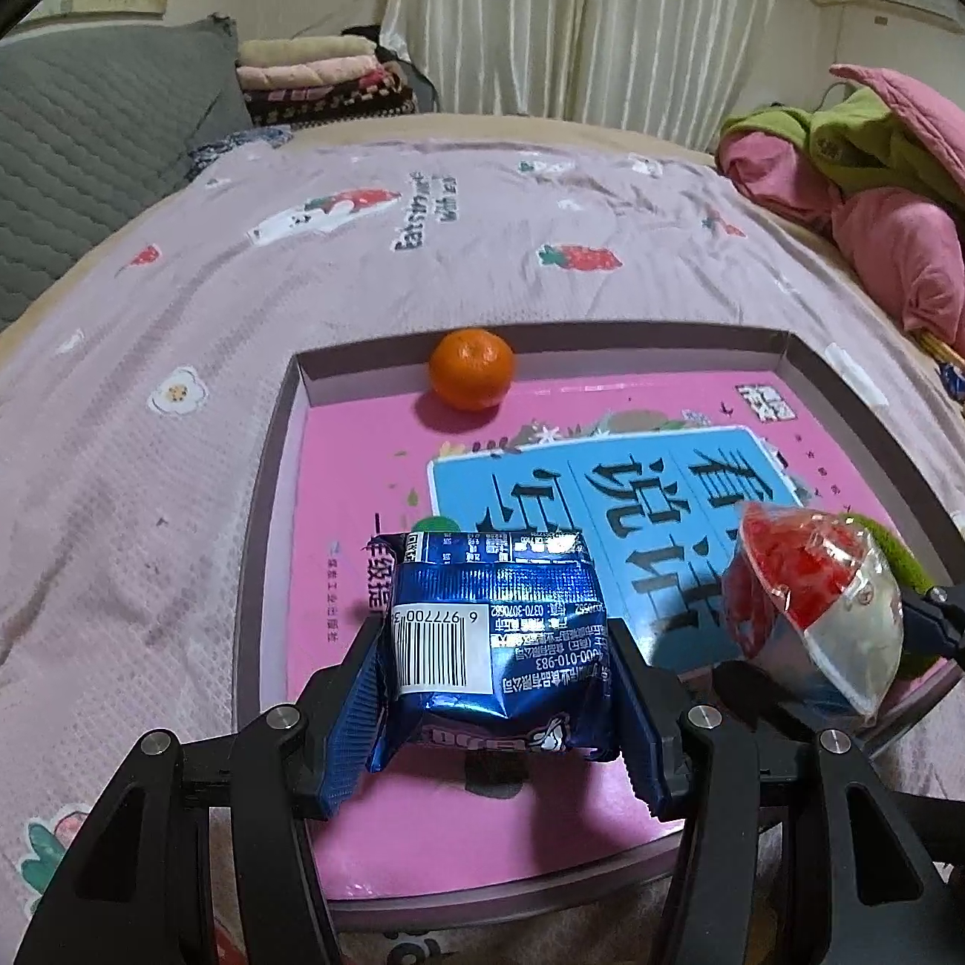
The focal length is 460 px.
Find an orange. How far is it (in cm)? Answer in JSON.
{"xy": [471, 368], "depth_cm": 19.4}
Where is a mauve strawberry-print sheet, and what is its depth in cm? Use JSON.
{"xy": [134, 416], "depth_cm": 18.9}
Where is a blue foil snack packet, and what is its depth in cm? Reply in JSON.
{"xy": [499, 638], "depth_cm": 10.0}
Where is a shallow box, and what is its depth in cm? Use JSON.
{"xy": [269, 474], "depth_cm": 15.7}
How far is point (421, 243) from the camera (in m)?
0.335
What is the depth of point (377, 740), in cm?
9.4
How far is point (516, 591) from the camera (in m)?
0.108
